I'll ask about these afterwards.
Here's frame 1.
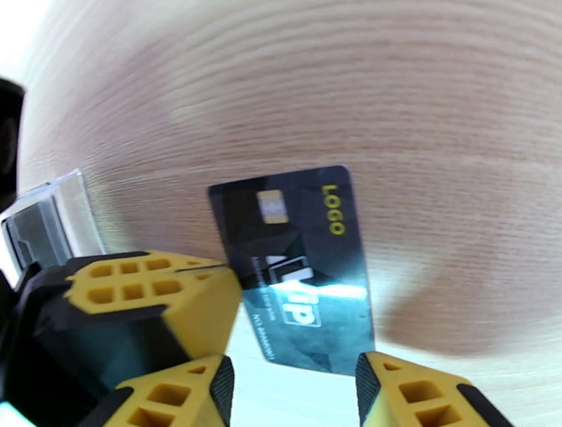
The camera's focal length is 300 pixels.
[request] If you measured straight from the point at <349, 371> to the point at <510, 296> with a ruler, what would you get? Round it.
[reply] The point at <349, 371> and the point at <510, 296> are 3 inches apart.
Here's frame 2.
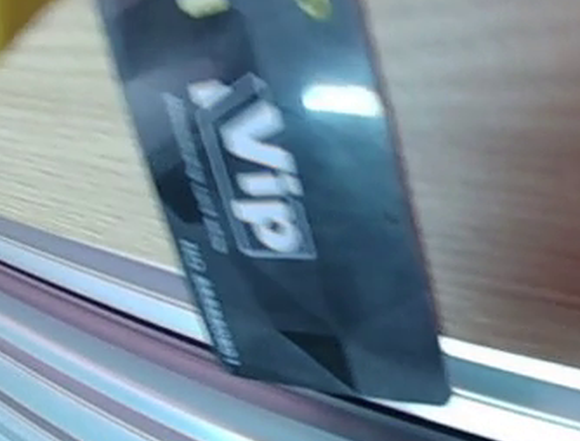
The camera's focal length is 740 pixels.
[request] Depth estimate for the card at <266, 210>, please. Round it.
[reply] The card at <266, 210> lies at roughly 5 inches from the camera.
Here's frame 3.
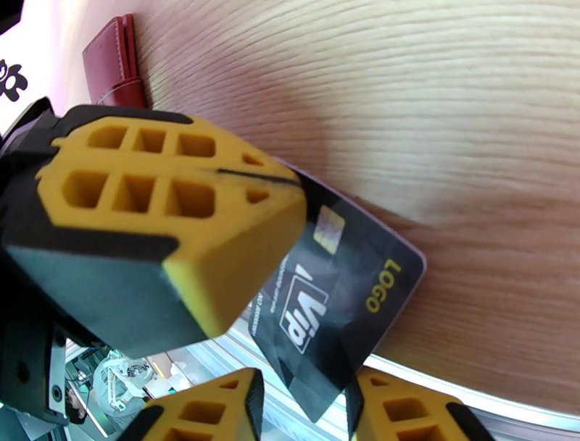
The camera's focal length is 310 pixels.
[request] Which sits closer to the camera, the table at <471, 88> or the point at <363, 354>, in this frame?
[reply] For the table at <471, 88> versus the point at <363, 354>, closer to the camera is the table at <471, 88>.
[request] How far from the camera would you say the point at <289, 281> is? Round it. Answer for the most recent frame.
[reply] The distance between the lens and the point at <289, 281> is 4 inches.
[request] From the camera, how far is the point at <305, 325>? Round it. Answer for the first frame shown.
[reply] By my estimate, the point at <305, 325> is 4 inches from the camera.
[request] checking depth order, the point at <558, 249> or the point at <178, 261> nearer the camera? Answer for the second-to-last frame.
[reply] Of the point at <558, 249> and the point at <178, 261>, the lower depth value goes to the point at <558, 249>.
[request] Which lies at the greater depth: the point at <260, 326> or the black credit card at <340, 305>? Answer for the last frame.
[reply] Between the black credit card at <340, 305> and the point at <260, 326>, the one that lies farther from the camera is the point at <260, 326>.
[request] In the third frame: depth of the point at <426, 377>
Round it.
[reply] Measured from the camera, the point at <426, 377> is 3 inches away.
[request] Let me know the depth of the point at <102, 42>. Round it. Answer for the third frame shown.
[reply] The depth of the point at <102, 42> is 4 inches.
